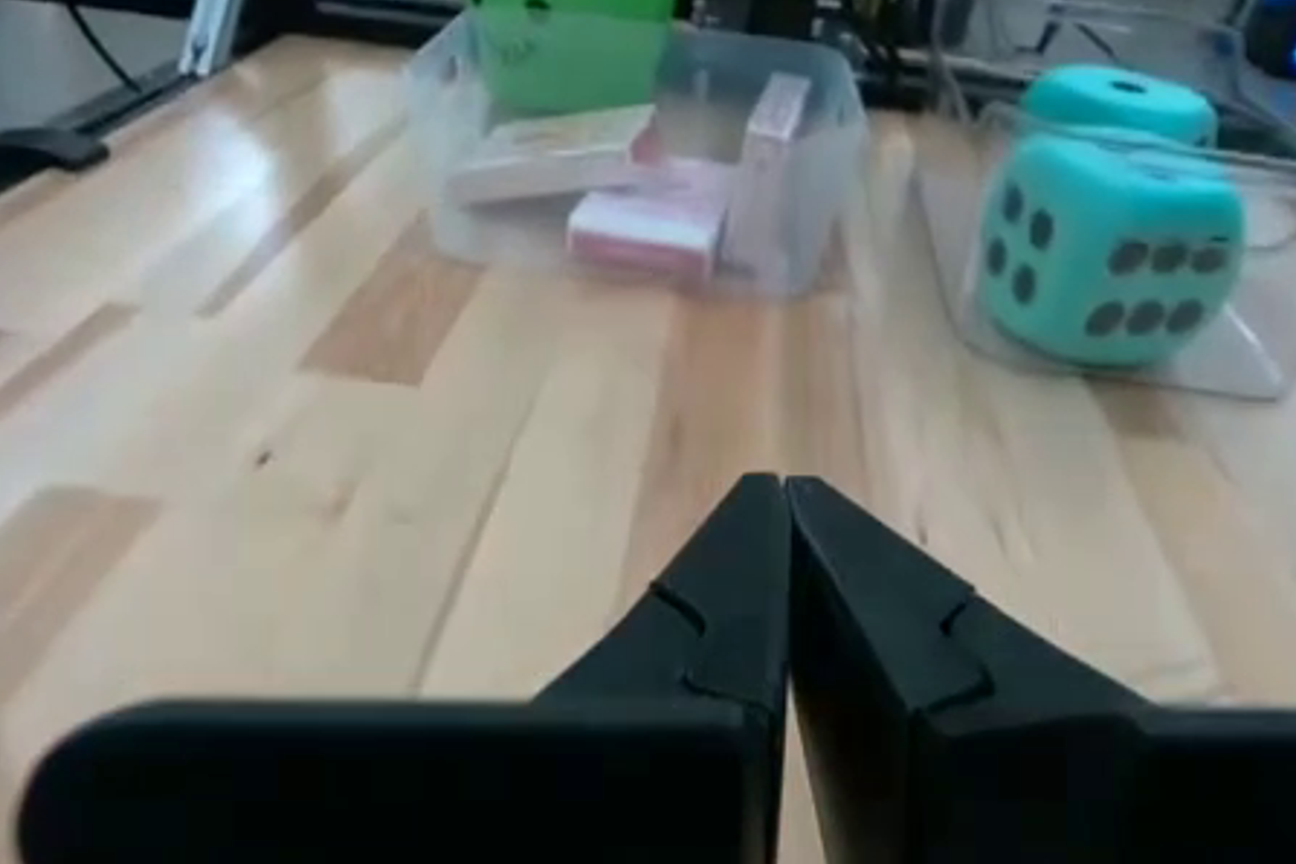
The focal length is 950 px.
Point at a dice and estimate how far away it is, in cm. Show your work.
Position in the image: (1111, 230)
Edges: (980, 228), (1235, 279)
Apparent size = sqrt((1235 - 980)^2 + (279 - 228)^2) = 260 px
True size ≈ 10.3 cm
Depth = focal length * true size / apparent size = 950 * 10.3 / 260 = 37.6 cm
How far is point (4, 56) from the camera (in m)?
0.627
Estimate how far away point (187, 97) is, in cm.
56.7
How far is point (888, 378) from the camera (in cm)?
38.8
